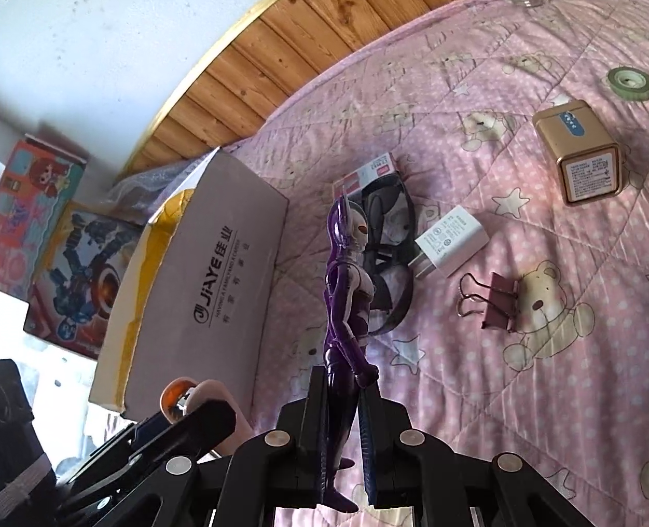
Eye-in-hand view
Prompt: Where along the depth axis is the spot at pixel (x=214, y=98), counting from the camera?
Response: 26.4 in.

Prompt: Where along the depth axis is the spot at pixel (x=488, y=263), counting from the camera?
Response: 7.5 in.

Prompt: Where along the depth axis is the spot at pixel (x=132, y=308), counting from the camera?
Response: 16.2 in.

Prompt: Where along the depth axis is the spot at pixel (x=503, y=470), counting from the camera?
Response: 2.3 in.

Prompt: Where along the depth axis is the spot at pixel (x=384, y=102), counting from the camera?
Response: 15.5 in.

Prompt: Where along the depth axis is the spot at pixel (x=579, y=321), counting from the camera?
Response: 5.2 in.

